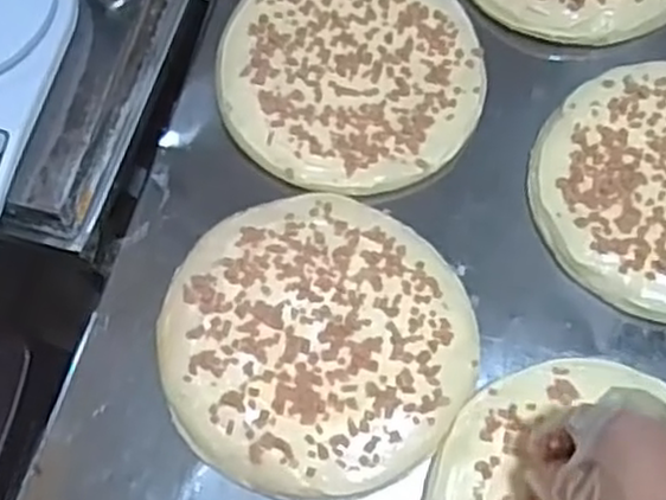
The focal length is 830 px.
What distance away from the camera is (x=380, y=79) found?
2.059 feet

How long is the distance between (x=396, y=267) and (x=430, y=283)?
0.025m

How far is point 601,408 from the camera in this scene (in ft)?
1.414

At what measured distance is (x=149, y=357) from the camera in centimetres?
55.1

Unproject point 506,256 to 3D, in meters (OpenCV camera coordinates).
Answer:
(0.123, 0.005, 0.594)

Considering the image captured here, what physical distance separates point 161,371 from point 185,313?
0.040 meters

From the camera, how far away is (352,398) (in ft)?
1.731

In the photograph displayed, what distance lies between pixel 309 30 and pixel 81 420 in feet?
1.077

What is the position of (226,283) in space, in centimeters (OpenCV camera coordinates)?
(-7.0, 2.2, 54.5)

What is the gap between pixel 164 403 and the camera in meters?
0.541

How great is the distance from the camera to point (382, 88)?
2.053 ft

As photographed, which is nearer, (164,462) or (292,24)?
(164,462)

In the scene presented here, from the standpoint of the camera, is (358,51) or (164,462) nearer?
(164,462)

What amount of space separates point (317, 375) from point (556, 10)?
0.336 m

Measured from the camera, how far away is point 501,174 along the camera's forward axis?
2.008 feet

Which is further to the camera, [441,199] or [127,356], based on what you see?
[441,199]

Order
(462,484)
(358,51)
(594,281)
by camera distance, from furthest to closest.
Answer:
(358,51)
(594,281)
(462,484)

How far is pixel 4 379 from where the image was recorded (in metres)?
0.834

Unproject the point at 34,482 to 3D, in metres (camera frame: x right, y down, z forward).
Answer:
(-0.191, 0.149, 0.531)

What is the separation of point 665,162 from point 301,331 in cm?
28.8

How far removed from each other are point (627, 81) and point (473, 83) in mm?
112

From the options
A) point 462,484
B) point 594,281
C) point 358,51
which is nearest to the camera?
point 462,484

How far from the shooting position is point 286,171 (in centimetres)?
59.8
